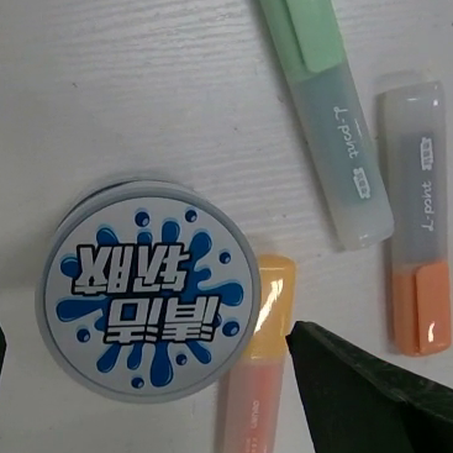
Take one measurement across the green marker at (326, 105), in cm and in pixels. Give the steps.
Real size ≈ 2.3 cm
Opposite edges: (299, 115), (357, 95)
Apparent size = √((357 - 299)² + (115 - 95)²) = 61 px
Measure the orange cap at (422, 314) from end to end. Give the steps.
Real size ≈ 4.0 cm
Opposite edges: (420, 266), (424, 354)
Apparent size = √((424 - 420)² + (354 - 266)²) = 88 px
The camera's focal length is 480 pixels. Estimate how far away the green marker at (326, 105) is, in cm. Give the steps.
Distance from the camera = focal length · real size / apparent size = 480 · 2.3 / 61 = 18.1 cm
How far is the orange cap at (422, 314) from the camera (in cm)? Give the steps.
Distance from the camera = focal length · real size / apparent size = 480 · 4.0 / 88 = 21.8 cm
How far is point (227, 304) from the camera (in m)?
0.14
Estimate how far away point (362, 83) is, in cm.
19.3
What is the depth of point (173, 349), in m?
0.14
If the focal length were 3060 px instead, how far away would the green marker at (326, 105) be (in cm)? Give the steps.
Distance from the camera = focal length · real size / apparent size = 3060 · 2.3 / 61 = 115.4 cm
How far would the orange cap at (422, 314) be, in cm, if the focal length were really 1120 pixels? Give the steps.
Distance from the camera = focal length · real size / apparent size = 1120 · 4.0 / 88 = 50.9 cm
